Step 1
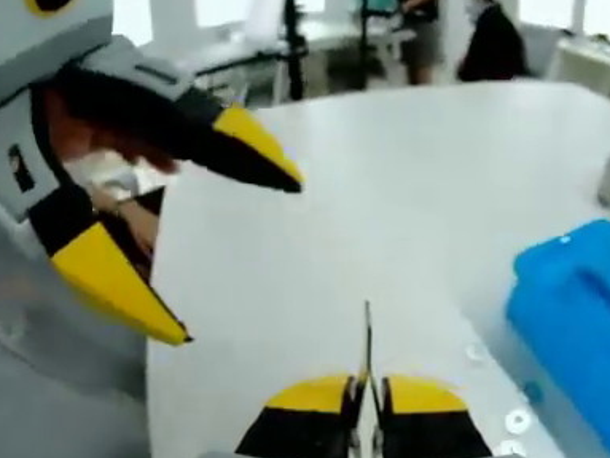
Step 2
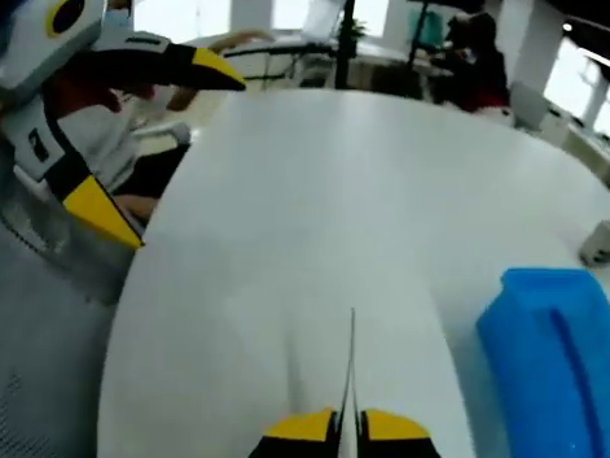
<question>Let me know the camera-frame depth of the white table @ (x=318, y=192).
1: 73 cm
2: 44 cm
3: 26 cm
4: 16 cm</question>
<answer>3</answer>
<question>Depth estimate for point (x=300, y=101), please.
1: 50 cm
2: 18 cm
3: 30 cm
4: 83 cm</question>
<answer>1</answer>
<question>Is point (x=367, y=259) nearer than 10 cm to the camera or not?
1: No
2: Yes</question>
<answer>1</answer>
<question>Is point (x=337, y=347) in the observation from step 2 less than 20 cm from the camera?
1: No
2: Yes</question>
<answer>2</answer>
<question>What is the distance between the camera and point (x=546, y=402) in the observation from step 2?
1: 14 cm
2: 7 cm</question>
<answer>2</answer>
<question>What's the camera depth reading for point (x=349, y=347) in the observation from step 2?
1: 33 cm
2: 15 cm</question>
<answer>2</answer>
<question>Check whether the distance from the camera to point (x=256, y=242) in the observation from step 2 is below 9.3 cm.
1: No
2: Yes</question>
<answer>1</answer>
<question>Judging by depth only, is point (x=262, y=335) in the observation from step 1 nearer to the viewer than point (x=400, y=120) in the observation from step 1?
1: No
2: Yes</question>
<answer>2</answer>
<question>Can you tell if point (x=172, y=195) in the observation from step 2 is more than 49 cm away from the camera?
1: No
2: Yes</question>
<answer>1</answer>
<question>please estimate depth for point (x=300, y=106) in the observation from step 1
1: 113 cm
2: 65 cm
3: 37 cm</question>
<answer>2</answer>
